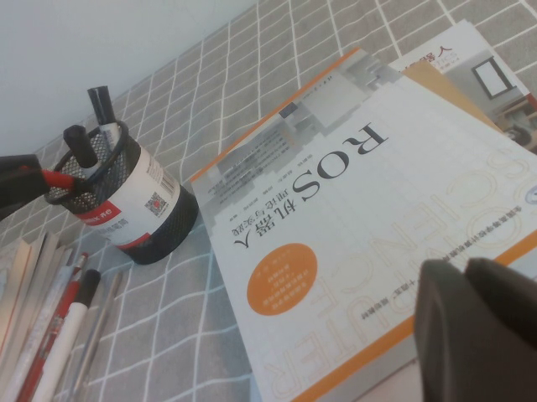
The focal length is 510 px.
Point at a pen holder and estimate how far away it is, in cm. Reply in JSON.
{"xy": [129, 201], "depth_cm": 40.9}
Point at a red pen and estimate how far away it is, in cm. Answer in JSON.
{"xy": [36, 368], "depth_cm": 43.2}
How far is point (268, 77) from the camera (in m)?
0.564
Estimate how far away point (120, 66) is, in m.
0.769
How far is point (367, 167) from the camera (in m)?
0.314
